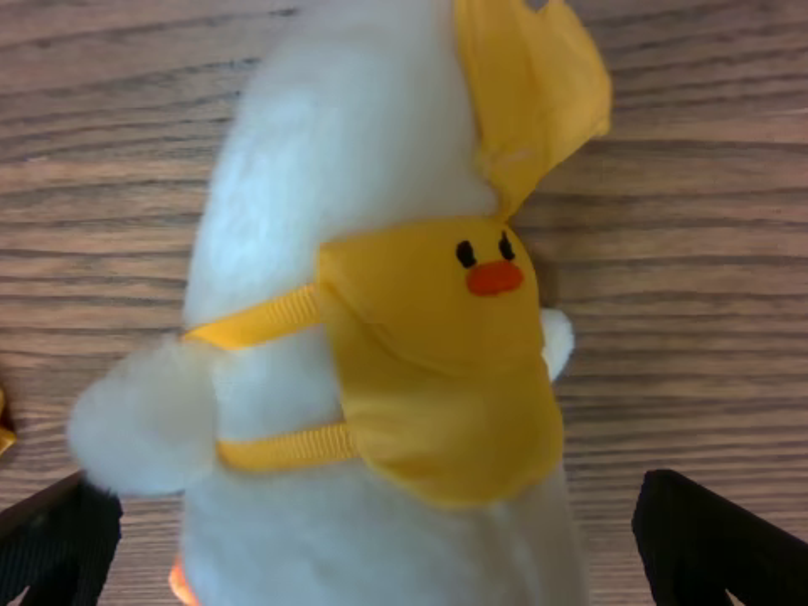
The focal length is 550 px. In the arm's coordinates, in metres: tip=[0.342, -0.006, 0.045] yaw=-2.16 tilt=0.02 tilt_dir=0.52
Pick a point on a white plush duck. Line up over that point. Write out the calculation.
White plush duck: pixel (374, 337)
Spot straight below the gripper: (367, 501)
Offset right in the image ≈ 0.001 m
Offset up in the image ≈ 0.037 m
Image right, in the arm's axes = (cos(yaw), sin(yaw)) = (cos(-2.16), sin(-2.16)) = (-0.556, -0.831)
Image up, in the arm's axes = (-sin(yaw), cos(yaw)) = (0.831, -0.556)
Move = offset right × image right + offset up × image up = 0.001 × (-0.556, -0.831) + 0.037 × (0.831, -0.556) = (0.030, -0.021) m
Target = tip + move = (0.342, -0.006) + (0.030, -0.021) = (0.372, -0.027) m
Distance to move = √(0.030² + (-0.021)²) = 0.037 m
Lined up before moving (within 0.02 m)? 0.037 ≥ 0.02, so no
